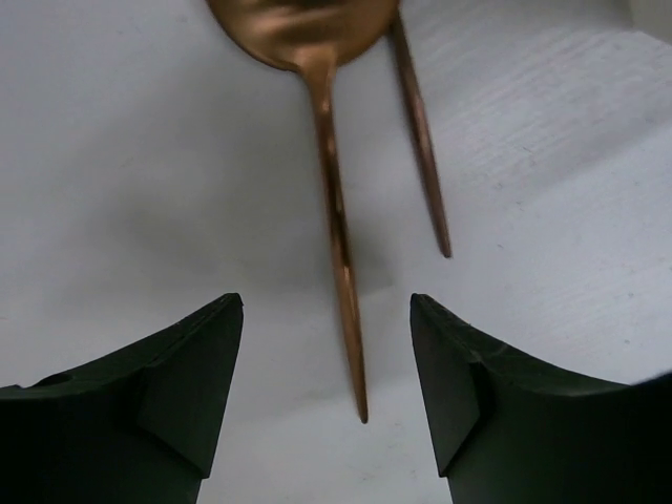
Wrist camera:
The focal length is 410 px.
From the camera's view, the copper utensil at column 402, row 53 is located, with respect to the hand, on the right.
In the camera's frame, moving the copper utensil at column 402, row 53 to where the copper spoon at column 307, row 37 is takes 2.6 centimetres left, 0.1 centimetres up and 0.6 centimetres back.
